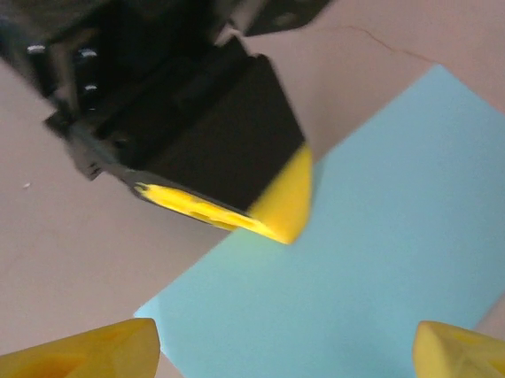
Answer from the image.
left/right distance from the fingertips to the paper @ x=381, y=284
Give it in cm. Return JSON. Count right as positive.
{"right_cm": 4.5}

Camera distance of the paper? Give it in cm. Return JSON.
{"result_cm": 16.5}

